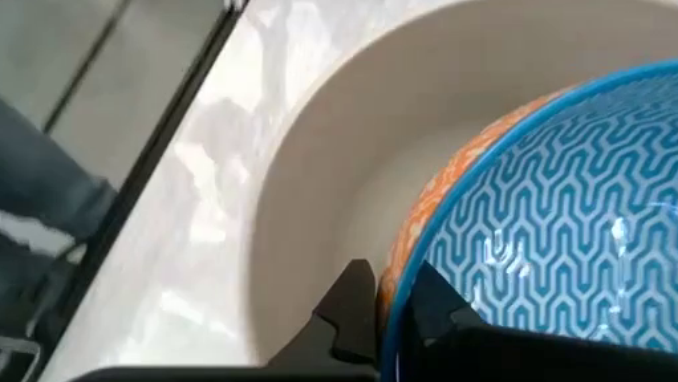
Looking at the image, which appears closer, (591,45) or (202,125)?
(591,45)

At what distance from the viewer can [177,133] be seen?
339 mm

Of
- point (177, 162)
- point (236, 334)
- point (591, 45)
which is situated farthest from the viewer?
point (177, 162)

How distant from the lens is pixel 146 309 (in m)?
0.278

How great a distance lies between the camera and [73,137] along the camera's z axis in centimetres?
160.5

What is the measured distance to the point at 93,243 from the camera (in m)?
0.308

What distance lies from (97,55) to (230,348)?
1913 mm

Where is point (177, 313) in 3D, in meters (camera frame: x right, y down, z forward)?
(-0.106, 0.080, 0.271)

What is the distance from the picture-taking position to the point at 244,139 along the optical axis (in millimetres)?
316

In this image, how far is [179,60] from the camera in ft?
5.244

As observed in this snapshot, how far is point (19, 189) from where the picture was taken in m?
0.682

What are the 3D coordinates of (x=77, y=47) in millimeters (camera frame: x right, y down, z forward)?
(-1131, -623, 1794)

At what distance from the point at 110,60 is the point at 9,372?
1775mm

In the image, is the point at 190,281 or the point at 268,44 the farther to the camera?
the point at 268,44

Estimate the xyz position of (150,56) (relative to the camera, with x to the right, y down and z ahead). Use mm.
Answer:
(-746, -532, 1662)

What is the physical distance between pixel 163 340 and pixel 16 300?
10.2 cm

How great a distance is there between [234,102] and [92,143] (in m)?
1.480

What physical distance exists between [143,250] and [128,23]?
72.92 inches

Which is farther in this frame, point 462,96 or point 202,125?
point 202,125

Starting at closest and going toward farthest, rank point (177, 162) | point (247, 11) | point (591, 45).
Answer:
point (591, 45) → point (177, 162) → point (247, 11)

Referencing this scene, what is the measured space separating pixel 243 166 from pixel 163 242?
0.078 m

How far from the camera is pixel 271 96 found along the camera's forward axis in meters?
0.326

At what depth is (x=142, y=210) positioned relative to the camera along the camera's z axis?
31.6 centimetres
